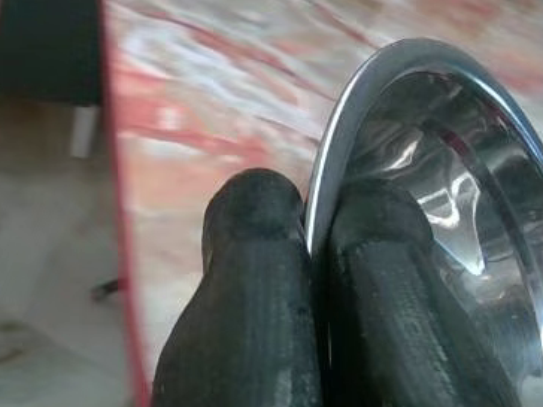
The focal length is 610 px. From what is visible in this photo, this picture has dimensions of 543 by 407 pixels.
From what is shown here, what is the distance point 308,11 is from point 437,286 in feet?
1.776

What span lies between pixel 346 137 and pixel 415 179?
7.4 cm

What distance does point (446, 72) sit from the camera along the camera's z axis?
14.3 cm

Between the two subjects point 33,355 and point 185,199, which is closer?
point 185,199

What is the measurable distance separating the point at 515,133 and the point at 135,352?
15.3cm

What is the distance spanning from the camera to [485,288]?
0.188 metres

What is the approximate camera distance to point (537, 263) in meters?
0.190

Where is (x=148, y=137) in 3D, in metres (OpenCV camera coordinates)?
(-0.066, -0.035, 0.322)

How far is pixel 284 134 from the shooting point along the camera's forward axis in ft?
1.218

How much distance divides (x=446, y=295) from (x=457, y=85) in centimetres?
9.7

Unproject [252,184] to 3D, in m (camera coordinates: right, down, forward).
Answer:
(-0.003, -0.003, 0.096)

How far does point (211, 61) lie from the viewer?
0.417m

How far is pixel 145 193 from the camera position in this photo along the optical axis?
0.944 ft

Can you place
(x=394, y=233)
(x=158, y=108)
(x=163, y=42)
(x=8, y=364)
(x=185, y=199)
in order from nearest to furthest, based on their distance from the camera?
(x=394, y=233), (x=185, y=199), (x=158, y=108), (x=163, y=42), (x=8, y=364)

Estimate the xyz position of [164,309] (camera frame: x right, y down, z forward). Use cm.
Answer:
(-4.2, 4.2, 23.9)

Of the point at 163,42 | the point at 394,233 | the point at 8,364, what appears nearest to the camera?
the point at 394,233

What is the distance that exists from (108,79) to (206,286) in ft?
1.048

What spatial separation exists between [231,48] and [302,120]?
0.304 ft

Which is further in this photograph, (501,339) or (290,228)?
(501,339)

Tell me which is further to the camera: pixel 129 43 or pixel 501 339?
pixel 129 43

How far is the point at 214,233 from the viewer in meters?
0.088

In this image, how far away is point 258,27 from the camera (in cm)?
49.9

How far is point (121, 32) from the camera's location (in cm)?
40.7
